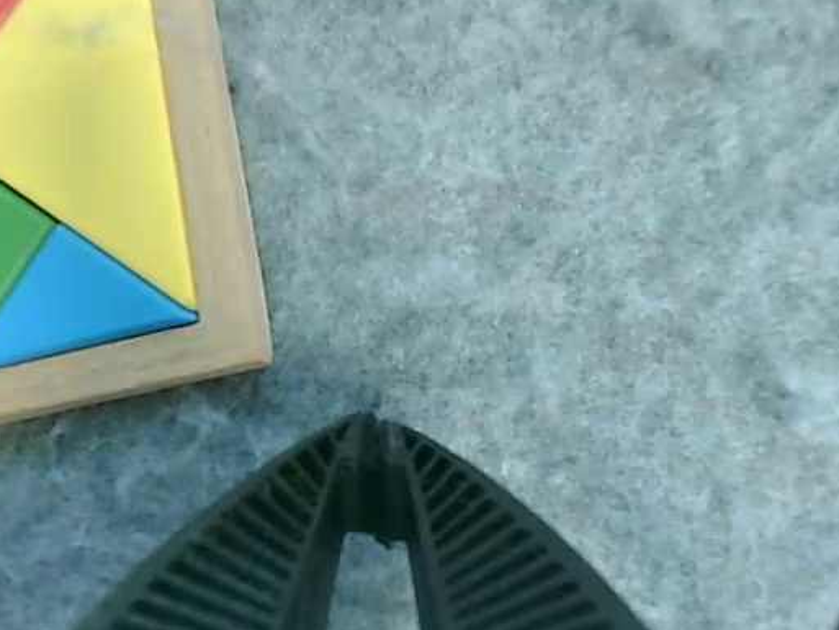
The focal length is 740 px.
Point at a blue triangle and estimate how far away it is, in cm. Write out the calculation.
Location: (76, 300)
Edges: (52, 231), (79, 347)
Size in pixels = √((79 - 52)² + (347 - 231)²) = 119 px
Physical size ≈ 2.3 cm
Distance from the camera = focal length · physical size / size in pixels = 740 · 2.3 / 119 = 14.3 cm
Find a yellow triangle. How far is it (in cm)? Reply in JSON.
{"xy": [58, 108], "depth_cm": 14.2}
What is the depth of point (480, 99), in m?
0.141
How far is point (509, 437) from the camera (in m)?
0.131
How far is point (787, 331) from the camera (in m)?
0.127
